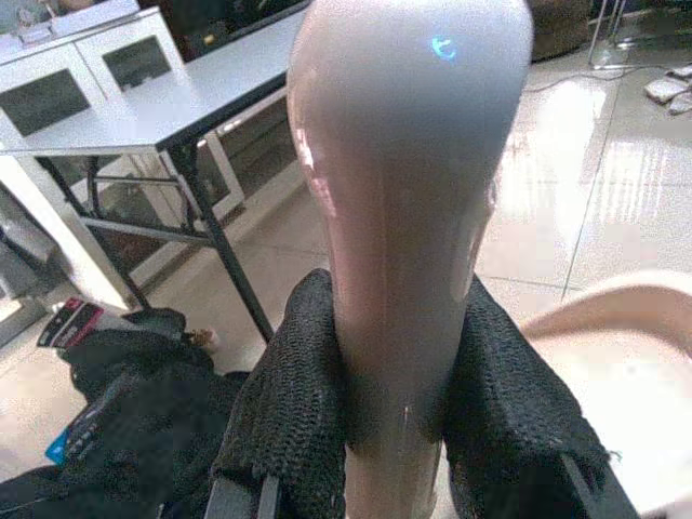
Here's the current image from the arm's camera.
Could you tell me how far apart pixel (346, 346) and pixel (70, 136) really are? -> Around 1.050m.
What distance separates pixel (70, 136) from the camera? -> Around 0.901m.
How far is pixel (408, 414) from me, looking through this camera? -> Around 0.069m.
how far away is pixel (386, 441) from the camera in this shot -> Around 0.074m.
Say which is more distant from the camera: pixel (162, 386) or pixel (346, 346). -> Pixel (162, 386).
Pixel (83, 124) closer than pixel (55, 467)? (Y/N) -> N.
